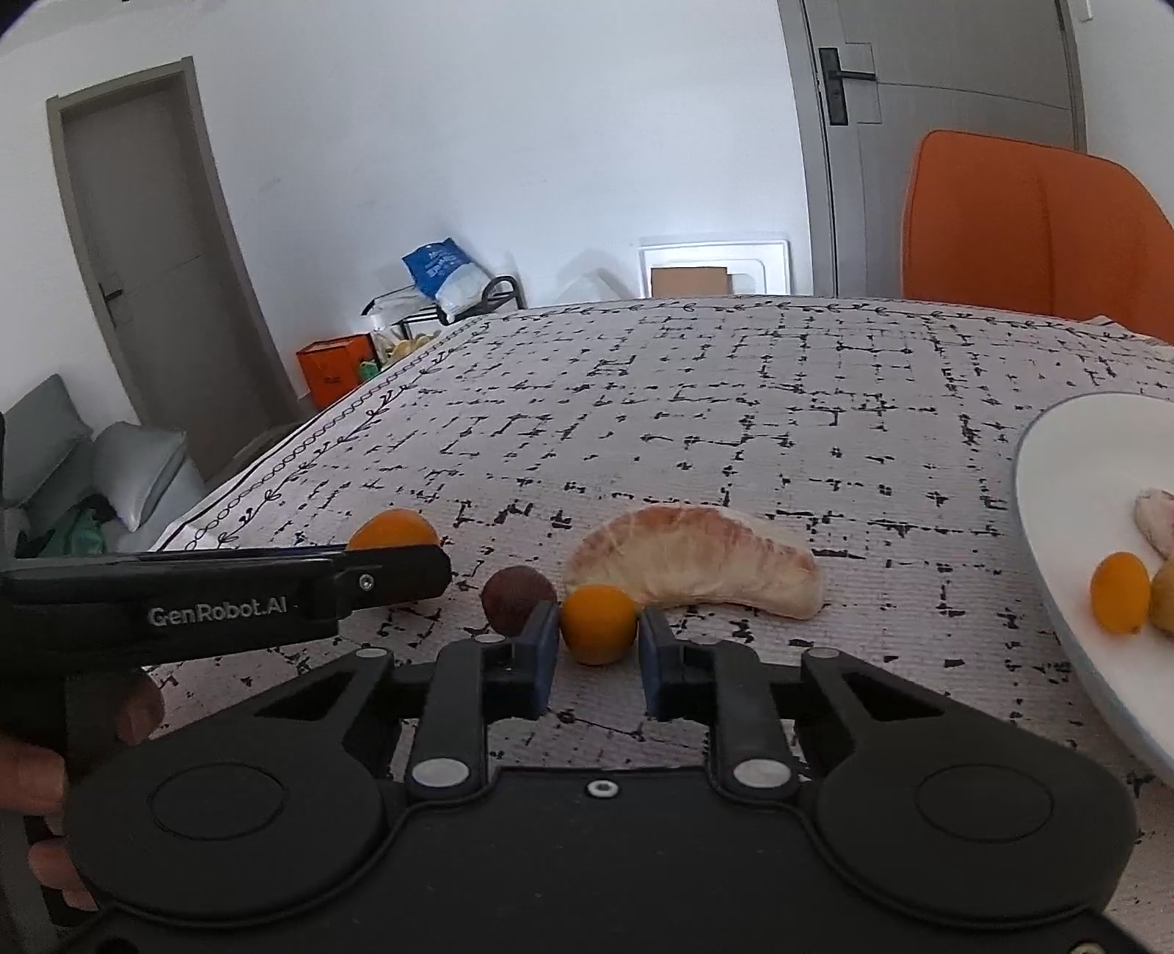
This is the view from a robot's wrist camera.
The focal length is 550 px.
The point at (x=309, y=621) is 2.5 inches above the table.
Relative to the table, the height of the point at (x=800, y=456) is 0.0 inches.
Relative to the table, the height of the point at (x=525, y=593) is 1.0 inches.
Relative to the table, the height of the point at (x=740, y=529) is 0.6 inches.
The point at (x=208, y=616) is 3.2 inches above the table.
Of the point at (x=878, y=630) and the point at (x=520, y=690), the point at (x=520, y=690) is higher.
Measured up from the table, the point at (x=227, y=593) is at 3.2 inches.
